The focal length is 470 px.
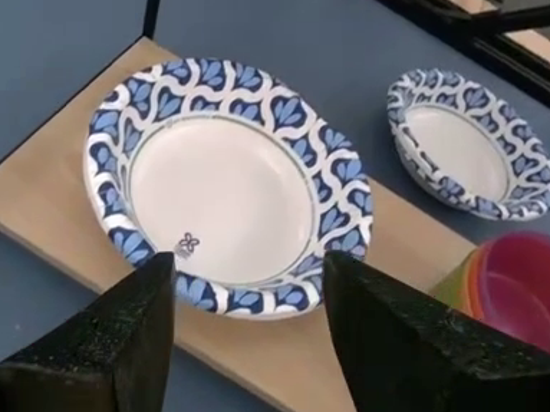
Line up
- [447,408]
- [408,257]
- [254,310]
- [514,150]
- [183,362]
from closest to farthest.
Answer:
[447,408], [254,310], [183,362], [408,257], [514,150]

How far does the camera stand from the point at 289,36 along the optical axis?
21.03 inches

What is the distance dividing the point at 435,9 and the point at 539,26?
13.9 centimetres

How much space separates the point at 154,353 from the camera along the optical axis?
7.9 centimetres

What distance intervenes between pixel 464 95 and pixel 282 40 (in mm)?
214

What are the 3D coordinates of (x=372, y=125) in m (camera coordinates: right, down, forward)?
(0.100, -0.085, 0.505)

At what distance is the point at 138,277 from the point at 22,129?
0.300 meters

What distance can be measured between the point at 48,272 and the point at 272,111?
0.621 ft

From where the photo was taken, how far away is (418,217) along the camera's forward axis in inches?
15.82

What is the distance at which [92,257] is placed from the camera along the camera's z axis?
269 millimetres

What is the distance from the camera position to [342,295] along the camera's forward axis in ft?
0.320

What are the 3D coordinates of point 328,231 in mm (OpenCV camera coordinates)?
(33, 16, 308)

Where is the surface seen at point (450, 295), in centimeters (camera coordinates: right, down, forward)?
(11.1, 5.7, 31.9)

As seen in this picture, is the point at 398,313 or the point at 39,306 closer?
the point at 398,313

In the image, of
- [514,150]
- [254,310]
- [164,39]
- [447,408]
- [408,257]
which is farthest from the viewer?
[514,150]

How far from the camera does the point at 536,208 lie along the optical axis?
462 millimetres

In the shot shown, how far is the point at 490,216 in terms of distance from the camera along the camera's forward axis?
0.438 metres

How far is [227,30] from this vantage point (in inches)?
19.33

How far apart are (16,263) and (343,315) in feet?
0.838

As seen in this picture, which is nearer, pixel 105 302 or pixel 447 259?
pixel 105 302

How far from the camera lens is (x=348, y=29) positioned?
0.596 m

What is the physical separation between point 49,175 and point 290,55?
0.318 meters

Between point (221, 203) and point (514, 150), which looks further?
point (514, 150)
